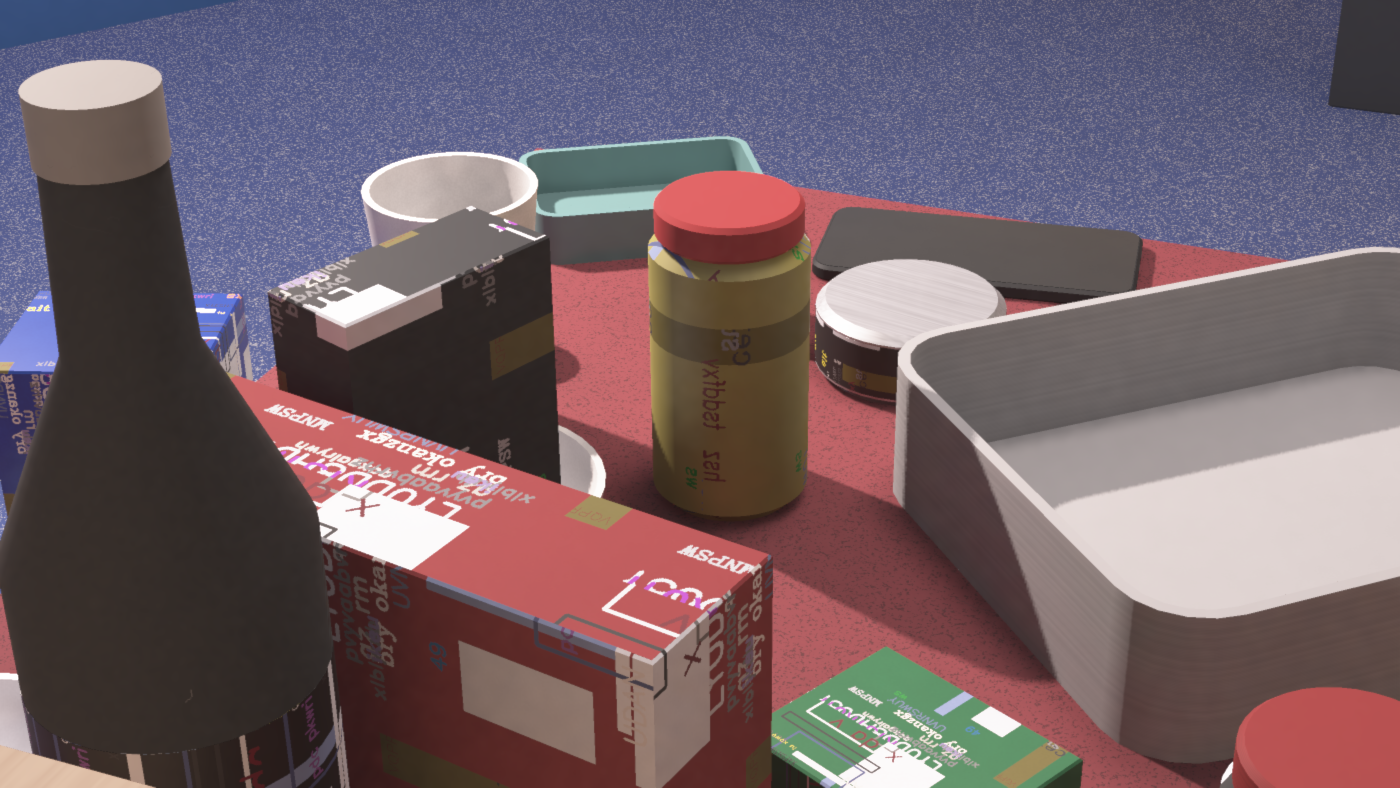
Can the hand, opened 0.03m, get around the jar located at (729, 344)?
Answer:
no
Work out how far the jar located at (729, 344) is from the camera's viewpoint. Use meters. Number only.
Answer:
0.831
The phone located at (988, 251) and the bottle located at (154, 491): which one is nearer to the camera?
Answer:
bottle
